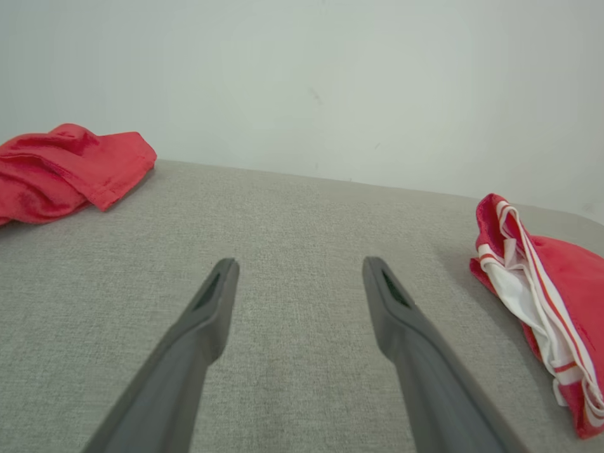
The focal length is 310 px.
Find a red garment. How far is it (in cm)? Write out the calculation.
Location: (29, 181)
Endpoints: (3, 144), (25, 221)
Apparent span = √((25 - 3)² + (221 - 144)²) = 80 px
Physical span ≈ 6.3 cm
Depth = focal length · physical span / apparent span = 310 · 6.3 / 80 = 24.4 cm
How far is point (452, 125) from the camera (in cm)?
72.7
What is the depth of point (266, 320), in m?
0.21
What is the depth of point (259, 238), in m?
0.28
